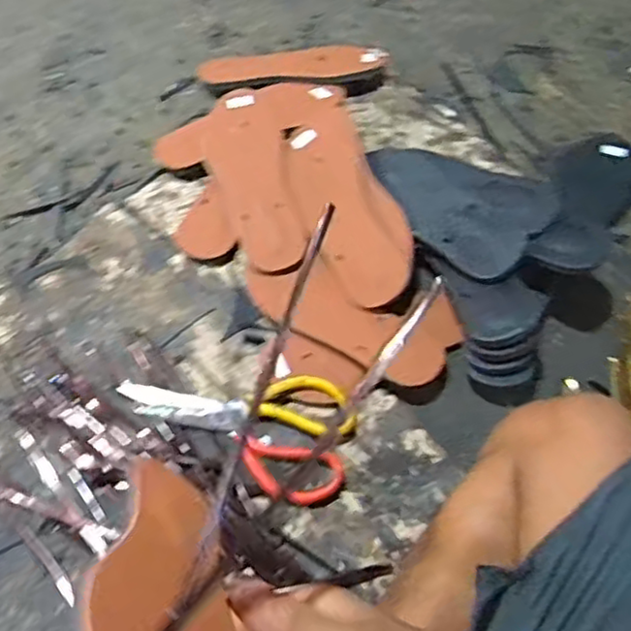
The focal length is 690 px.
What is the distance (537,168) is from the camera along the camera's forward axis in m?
0.896

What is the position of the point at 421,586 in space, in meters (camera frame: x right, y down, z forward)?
(0.084, 0.216, 0.548)

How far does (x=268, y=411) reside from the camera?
70.1 centimetres

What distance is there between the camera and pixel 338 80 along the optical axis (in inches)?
35.24

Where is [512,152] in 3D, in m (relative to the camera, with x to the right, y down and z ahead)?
(0.255, -0.211, 0.892)

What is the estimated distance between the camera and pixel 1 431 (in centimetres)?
69.0

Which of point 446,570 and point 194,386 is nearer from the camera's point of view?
point 446,570

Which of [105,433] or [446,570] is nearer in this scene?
[446,570]

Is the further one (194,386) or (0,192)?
(0,192)

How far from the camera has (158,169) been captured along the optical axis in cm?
84.2

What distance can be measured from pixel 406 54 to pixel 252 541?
2.312ft

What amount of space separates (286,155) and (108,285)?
254 millimetres

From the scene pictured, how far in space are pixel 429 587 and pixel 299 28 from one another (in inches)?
30.16

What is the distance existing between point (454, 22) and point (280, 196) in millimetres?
444

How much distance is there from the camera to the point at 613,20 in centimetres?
100.5

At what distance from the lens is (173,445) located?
68.7cm

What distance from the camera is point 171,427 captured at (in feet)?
2.279

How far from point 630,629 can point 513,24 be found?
872 mm

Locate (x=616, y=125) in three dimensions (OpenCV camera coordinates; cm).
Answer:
(40.8, -25.7, 93.2)

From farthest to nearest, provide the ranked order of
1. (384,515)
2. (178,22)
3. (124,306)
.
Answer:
(178,22) > (124,306) > (384,515)

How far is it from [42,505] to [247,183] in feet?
1.338

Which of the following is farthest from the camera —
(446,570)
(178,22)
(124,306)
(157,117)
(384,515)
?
(178,22)

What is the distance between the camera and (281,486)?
2.236 feet
